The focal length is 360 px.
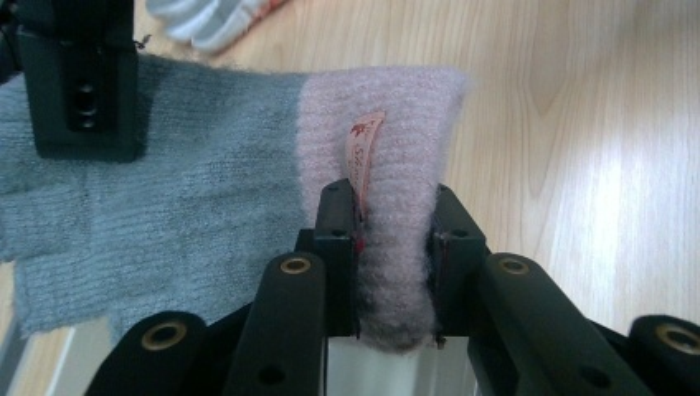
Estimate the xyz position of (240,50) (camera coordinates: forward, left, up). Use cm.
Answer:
(34.0, 10.5, 14.1)

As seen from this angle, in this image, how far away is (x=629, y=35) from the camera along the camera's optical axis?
236 mm

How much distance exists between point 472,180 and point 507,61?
9.3 centimetres

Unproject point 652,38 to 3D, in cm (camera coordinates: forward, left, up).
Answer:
(23.2, -19.7, 10.4)

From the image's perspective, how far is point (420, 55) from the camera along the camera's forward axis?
0.280 meters

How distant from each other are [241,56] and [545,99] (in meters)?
0.263

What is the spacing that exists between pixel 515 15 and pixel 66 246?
303 millimetres

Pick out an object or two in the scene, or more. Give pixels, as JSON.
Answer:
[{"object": "small pink label", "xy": [364, 152]}]

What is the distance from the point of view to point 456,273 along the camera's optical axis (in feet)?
0.252

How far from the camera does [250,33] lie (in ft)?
1.122

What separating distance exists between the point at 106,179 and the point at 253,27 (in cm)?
28.1

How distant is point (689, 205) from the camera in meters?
0.202

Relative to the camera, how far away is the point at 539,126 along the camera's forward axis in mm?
238

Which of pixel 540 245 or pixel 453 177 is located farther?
pixel 453 177

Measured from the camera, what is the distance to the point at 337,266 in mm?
76

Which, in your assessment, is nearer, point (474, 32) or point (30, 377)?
point (474, 32)

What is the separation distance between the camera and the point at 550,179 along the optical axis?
22.8cm

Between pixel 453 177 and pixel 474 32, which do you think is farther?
pixel 474 32
